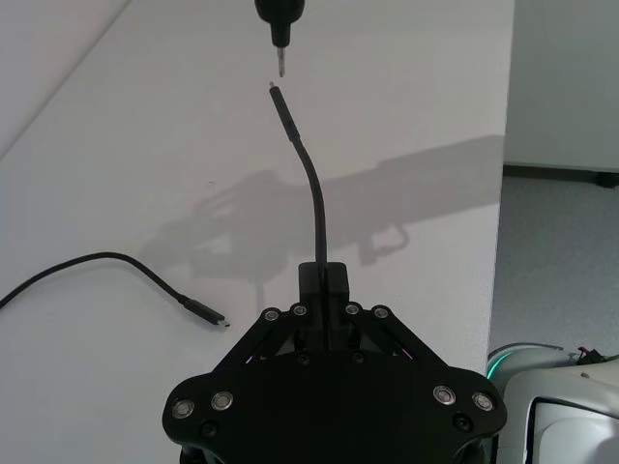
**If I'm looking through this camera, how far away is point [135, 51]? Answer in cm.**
55.8 cm

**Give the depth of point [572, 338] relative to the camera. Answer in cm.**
95.0 cm

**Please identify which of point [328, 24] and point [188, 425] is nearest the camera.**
point [188, 425]

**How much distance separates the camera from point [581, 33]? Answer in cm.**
78.4 cm

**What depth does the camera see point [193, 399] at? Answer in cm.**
10.3 cm

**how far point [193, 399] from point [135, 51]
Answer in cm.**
59.3 cm

